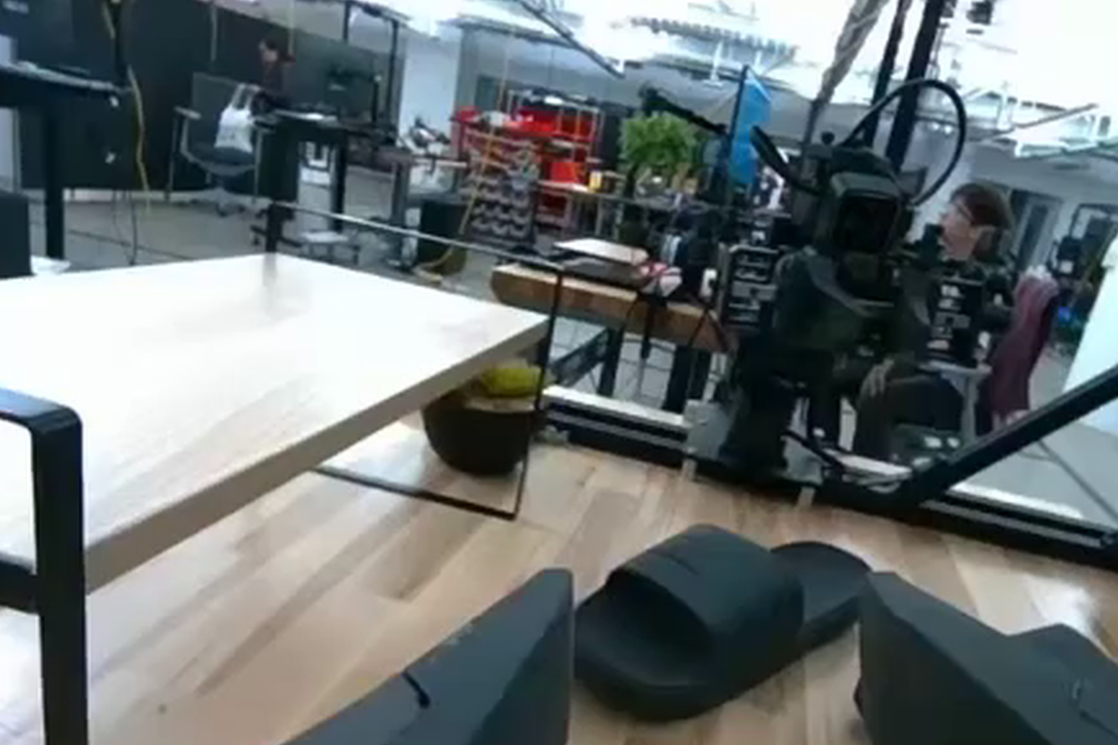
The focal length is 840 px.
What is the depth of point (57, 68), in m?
3.508
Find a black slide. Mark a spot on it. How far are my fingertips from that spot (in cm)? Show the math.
Where the fingertips would meet: pixel (729, 614), depth ≈ 11.0 cm
Black slide: pixel (712, 607), depth ≈ 42.5 cm
Ahead = object depth − fingertip depth = 42.5 − 11.0 = 31.5 cm
Right of the fingertips ≈ 2.0 cm
Down from the fingertips ≈ 5.1 cm
Distance = √(ahead² + right² + down²) = √(31.5² + 2.0² + 5.1²) = 32.0 cm
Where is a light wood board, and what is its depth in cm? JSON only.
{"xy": [230, 362], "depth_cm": 32.5}
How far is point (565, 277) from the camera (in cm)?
185.3
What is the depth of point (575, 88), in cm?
416.9
